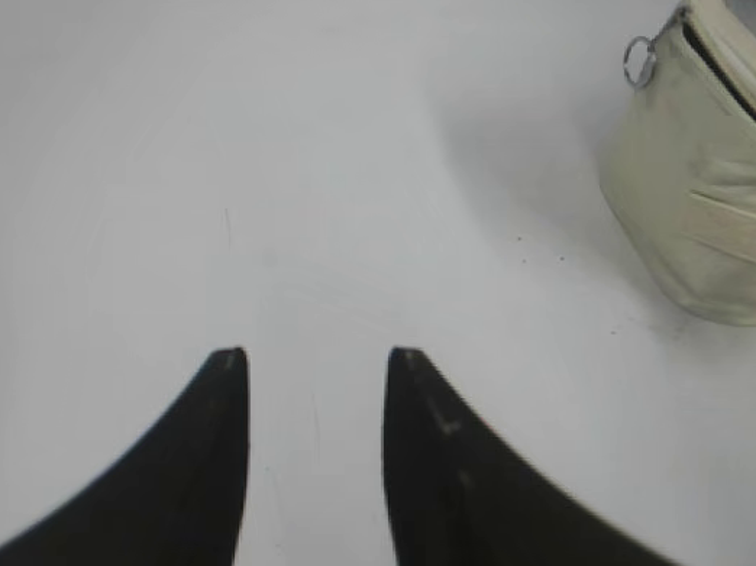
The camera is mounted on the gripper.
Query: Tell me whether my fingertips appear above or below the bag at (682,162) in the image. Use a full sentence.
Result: The fingertips appear below the bag at (682,162) in the image.
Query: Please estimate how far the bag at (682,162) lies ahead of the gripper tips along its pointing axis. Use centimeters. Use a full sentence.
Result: The forward offset of the bag at (682,162) from the gripper's fingertips along the gripper's pointing direction is 28.3 centimeters.
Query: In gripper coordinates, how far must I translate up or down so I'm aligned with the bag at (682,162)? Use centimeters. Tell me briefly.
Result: It's 4.4 centimeters down in the gripper's frame.
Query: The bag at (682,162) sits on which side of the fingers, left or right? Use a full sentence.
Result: Horizontally, the bag at (682,162) is offset from the gripper to the right.
